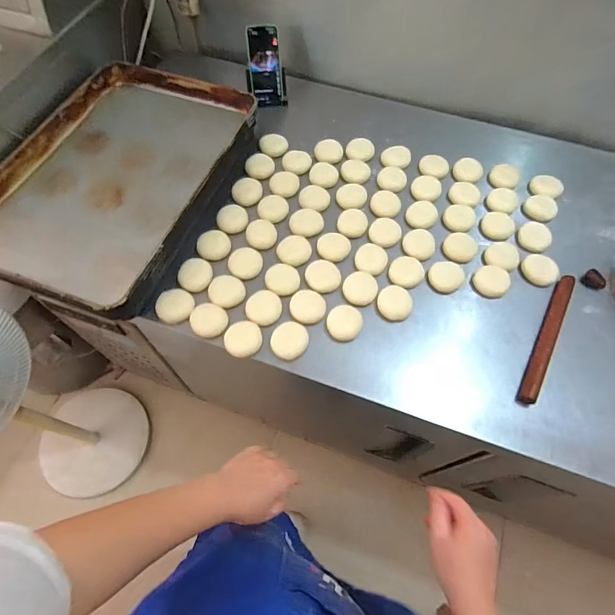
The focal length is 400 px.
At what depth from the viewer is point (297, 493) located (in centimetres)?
131.2

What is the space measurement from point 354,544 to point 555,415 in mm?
830

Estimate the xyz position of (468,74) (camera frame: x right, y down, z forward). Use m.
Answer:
(0.390, -0.564, 0.958)

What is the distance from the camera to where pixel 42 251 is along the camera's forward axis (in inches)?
30.63

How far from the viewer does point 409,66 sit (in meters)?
0.989

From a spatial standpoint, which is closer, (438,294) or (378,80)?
(438,294)

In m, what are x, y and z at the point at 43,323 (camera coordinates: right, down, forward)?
(-0.772, 0.047, 1.155)

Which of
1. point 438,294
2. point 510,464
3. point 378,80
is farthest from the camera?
point 510,464

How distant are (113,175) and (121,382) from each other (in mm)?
852

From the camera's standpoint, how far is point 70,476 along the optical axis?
1.316m

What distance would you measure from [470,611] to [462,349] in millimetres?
404

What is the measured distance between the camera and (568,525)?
1.201m

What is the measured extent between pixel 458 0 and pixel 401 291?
0.672 metres

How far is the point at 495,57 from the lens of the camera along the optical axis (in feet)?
2.997

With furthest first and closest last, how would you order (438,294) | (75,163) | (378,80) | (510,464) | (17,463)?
(17,463), (510,464), (378,80), (75,163), (438,294)

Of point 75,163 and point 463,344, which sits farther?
point 75,163

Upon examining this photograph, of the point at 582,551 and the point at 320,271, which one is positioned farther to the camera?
the point at 582,551

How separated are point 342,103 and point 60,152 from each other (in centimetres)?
70.3

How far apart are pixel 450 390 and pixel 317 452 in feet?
2.686

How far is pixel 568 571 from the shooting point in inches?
47.09

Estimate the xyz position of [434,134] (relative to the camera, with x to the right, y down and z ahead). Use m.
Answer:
(0.324, -0.443, 1.009)

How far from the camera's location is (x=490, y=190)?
876 mm

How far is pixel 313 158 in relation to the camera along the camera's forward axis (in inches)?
36.87
